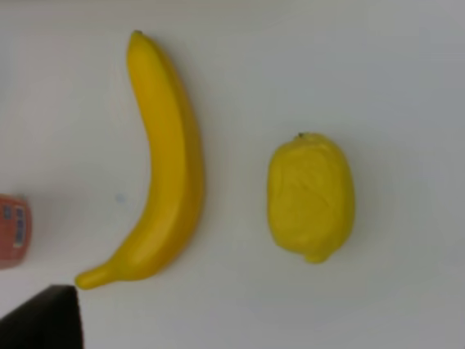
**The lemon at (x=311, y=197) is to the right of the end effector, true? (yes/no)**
Yes

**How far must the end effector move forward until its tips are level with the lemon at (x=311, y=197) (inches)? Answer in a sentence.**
In the gripper's forward direction, the gap from the tips to the lemon at (x=311, y=197) measures 7.1 in.

